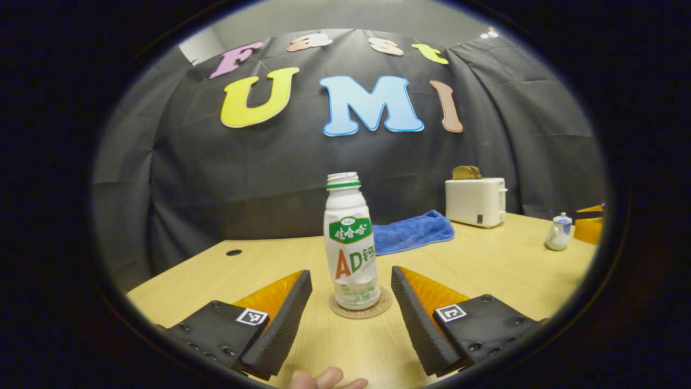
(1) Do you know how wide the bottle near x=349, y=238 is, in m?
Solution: 0.056
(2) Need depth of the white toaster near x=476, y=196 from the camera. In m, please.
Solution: 0.460
